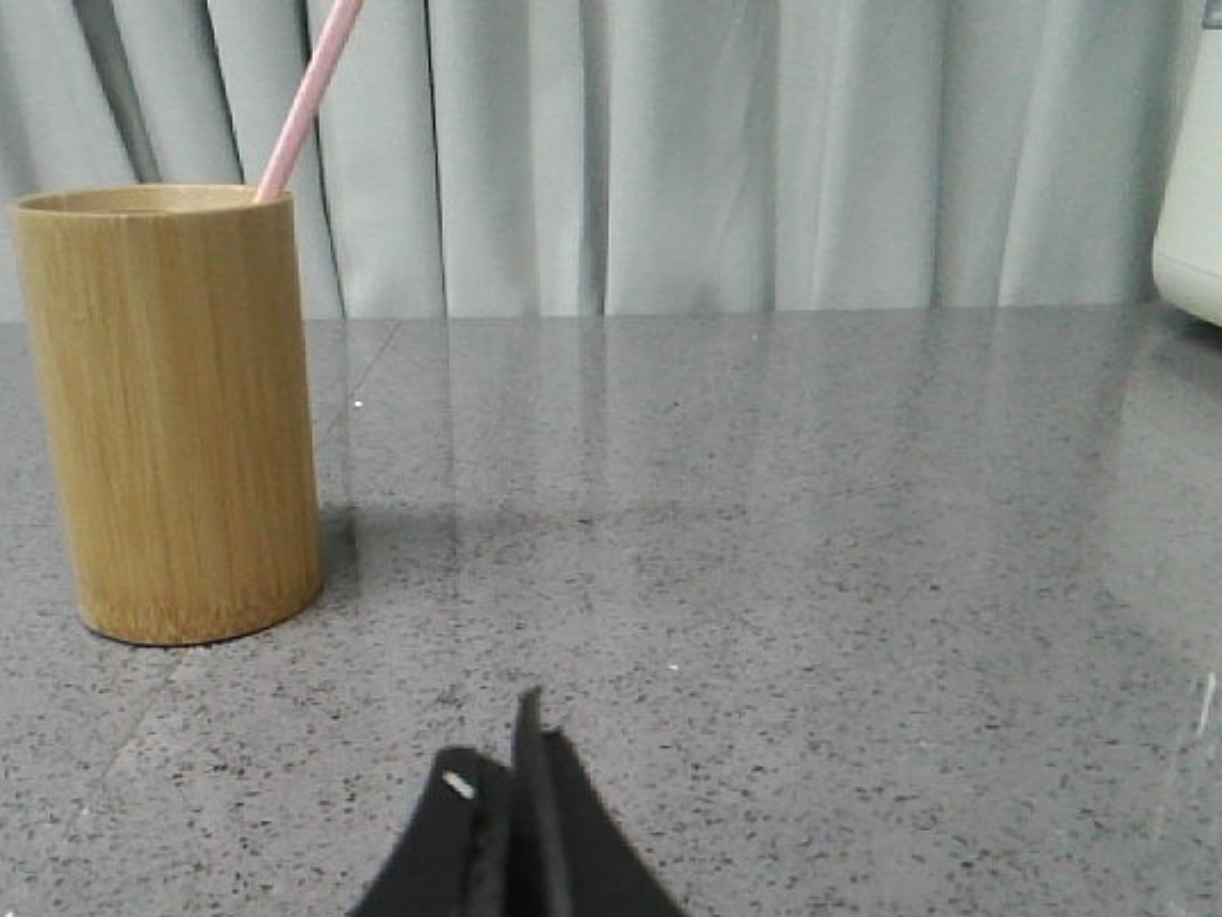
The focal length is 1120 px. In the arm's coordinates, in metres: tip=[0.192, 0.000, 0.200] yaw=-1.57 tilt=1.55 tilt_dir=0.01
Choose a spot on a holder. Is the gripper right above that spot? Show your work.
Holder: pixel (178, 411)
Going straight down, the gripper lands: below the image
Offset right in the image ~ -0.094 m
Offset up in the image ~ 0.212 m
Image right, in the arm's axes = (cos(yaw), sin(yaw)) = (cos(-1.57), sin(-1.57)) = (0.001, -1.000)
Image up, in the arm's axes = (-sin(yaw), cos(yaw)) = (1.000, 0.001)
Move = offset right * image right + offset up * image up = -0.094 * (0.001, -1.000) + 0.212 * (1.000, 0.001) = (0.212, 0.094) m
New position = tip + move = (0.192, 0.000) + (0.212, 0.094) = (0.404, 0.094) m
Distance to move = sqrt(0.212**2 + 0.094**2) = 0.232 m
Lined up (within 0.02 m)? 0.232 >= 0.02, so no
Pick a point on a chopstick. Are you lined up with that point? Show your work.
Chopstick: pixel (311, 99)
Going straight down, the gripper lands: below the image
Offset right in the image ~ -0.052 m
Offset up in the image ~ 0.255 m
Image right, in the arm's axes = (cos(yaw), sin(yaw)) = (cos(-1.57), sin(-1.57)) = (0.001, -1.000)
Image up, in the arm's axes = (-sin(yaw), cos(yaw)) = (1.000, 0.001)
Move = offset right * image right + offset up * image up = -0.052 * (0.001, -1.000) + 0.255 * (1.000, 0.001) = (0.255, 0.052) m
New position = tip + move = (0.192, 0.000) + (0.255, 0.052) = (0.447, 0.052) m
Distance to move = sqrt(0.255**2 + 0.052**2) = 0.260 m
Lined up (within 0.02 m)? 0.260 >= 0.02, so no
